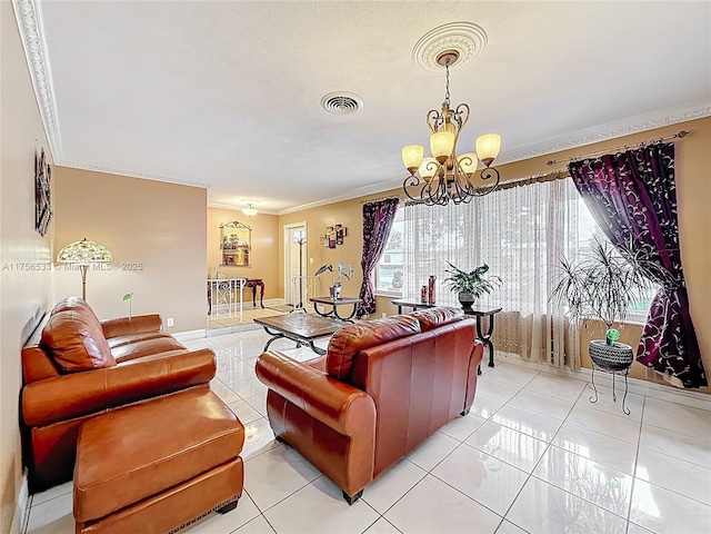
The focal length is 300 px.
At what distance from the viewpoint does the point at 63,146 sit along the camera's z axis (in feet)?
11.1

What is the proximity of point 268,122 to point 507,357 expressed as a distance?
12.5 ft

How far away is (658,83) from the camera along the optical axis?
2.28m

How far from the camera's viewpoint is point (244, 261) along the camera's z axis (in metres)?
7.37

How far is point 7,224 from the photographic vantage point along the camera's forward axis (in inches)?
51.6

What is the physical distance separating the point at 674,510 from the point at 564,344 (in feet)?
6.26

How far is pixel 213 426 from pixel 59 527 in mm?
860

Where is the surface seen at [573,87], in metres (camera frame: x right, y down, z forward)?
(1.67, -1.38, 2.31)

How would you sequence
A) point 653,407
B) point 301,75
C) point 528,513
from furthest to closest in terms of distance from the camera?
point 653,407
point 301,75
point 528,513

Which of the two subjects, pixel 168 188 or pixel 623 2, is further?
pixel 168 188

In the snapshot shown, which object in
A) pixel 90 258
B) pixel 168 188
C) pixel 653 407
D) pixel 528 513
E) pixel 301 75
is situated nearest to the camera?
pixel 528 513

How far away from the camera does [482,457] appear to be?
197cm

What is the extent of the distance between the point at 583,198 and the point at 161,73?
3.89 meters

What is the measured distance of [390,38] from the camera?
1.78m

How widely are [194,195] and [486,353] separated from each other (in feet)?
16.5

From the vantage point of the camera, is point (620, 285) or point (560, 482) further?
point (620, 285)

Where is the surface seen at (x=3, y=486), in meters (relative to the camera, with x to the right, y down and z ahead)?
(-1.36, 0.85, 1.16)

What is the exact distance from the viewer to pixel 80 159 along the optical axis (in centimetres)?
381

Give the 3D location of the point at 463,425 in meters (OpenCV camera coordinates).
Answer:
(0.85, 1.24, 2.36)

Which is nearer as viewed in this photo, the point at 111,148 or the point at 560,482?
the point at 560,482

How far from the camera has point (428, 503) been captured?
1602 mm

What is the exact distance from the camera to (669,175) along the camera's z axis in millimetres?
2666

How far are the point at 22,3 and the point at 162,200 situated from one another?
3402 mm
